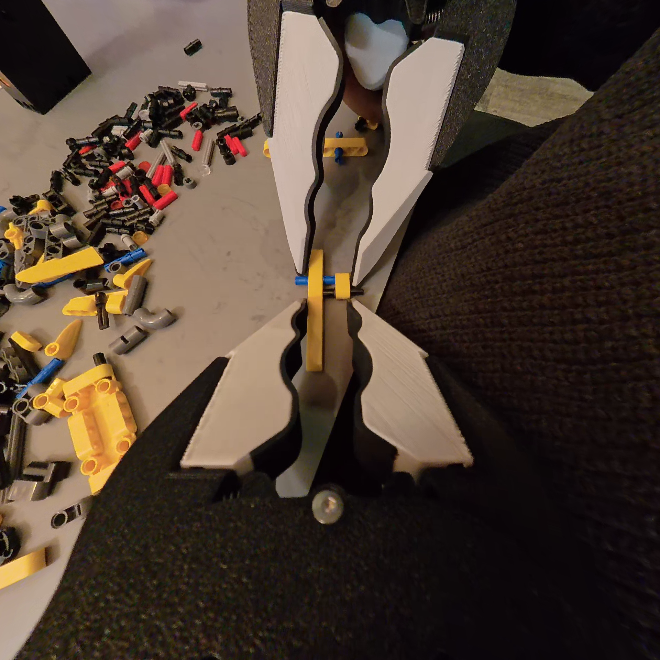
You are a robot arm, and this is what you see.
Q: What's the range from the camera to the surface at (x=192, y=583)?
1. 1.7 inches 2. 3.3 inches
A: 1
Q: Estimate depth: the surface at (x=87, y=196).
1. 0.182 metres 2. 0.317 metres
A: 1
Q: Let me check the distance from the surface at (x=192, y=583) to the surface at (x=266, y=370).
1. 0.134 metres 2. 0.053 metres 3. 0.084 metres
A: 2
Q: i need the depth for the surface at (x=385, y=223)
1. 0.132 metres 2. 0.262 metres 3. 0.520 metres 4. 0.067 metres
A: 1
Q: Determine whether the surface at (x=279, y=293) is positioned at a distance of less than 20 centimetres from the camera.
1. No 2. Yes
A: 2
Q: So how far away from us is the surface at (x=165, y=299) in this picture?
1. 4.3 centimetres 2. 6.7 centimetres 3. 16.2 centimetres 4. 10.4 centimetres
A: 3
